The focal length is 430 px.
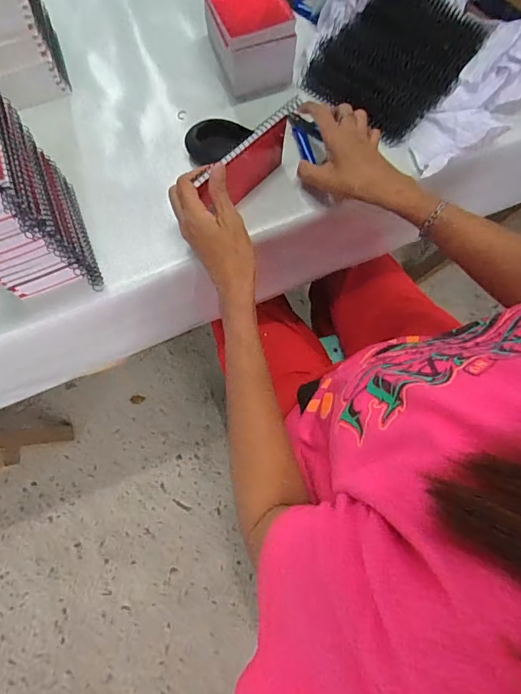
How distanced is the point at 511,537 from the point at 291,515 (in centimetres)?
17.6

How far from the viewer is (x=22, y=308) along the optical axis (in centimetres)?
46.2

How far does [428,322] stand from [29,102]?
607mm

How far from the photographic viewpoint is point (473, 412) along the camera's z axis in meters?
0.233

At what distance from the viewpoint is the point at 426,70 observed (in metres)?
0.522

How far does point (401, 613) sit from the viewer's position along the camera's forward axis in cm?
16.6

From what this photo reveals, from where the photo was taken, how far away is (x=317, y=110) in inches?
18.50

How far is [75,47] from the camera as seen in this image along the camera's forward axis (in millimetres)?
569

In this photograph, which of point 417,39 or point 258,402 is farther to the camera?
point 417,39

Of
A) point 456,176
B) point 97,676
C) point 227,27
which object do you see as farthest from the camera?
point 97,676

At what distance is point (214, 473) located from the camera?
1184 mm

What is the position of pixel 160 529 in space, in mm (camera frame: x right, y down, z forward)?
(-261, 458, 1138)

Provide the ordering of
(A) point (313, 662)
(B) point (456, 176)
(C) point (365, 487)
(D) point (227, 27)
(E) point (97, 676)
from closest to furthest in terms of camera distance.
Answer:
(A) point (313, 662) → (C) point (365, 487) → (D) point (227, 27) → (B) point (456, 176) → (E) point (97, 676)

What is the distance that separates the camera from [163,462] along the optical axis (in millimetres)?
1181

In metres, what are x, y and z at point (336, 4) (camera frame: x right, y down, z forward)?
(0.097, -0.442, 0.527)

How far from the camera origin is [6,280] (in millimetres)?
417

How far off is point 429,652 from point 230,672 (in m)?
1.110

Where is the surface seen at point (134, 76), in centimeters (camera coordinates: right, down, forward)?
(-17.5, -37.4, 55.2)

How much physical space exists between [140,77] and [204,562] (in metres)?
1.068

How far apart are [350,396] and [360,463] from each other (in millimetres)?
62

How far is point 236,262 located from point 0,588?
1.129m

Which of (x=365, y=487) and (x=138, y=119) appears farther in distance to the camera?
(x=138, y=119)

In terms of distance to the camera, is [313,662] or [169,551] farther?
[169,551]
